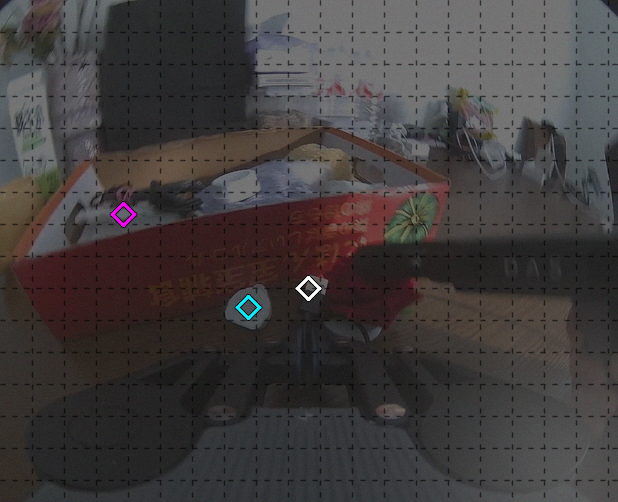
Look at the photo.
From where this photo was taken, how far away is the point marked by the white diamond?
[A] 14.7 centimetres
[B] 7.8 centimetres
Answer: [A] 14.7 centimetres
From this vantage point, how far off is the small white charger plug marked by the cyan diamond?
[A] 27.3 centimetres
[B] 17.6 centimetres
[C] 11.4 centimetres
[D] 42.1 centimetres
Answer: [B] 17.6 centimetres
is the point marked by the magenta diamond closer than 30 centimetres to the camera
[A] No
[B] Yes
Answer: [B] Yes
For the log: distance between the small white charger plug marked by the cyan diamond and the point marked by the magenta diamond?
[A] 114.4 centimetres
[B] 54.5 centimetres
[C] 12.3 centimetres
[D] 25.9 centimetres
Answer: [C] 12.3 centimetres
